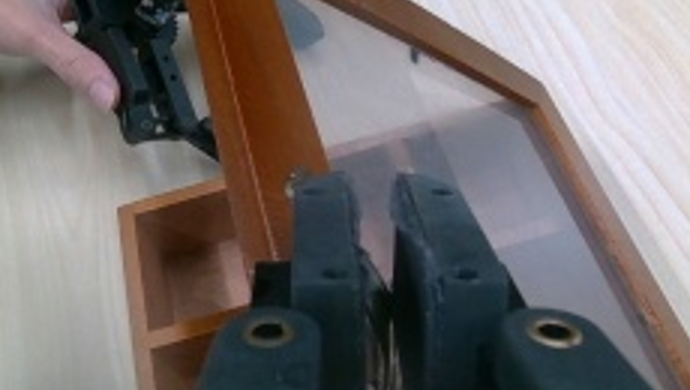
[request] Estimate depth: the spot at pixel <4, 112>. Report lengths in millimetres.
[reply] about 388 millimetres
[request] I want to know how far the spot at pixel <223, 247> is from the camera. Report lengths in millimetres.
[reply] about 330 millimetres
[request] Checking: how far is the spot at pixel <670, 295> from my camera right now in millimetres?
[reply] about 310 millimetres
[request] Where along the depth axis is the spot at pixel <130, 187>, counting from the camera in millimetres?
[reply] about 356 millimetres
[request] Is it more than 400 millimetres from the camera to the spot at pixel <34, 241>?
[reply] no
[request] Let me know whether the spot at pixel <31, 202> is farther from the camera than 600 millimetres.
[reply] no
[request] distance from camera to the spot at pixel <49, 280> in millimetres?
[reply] about 331 millimetres
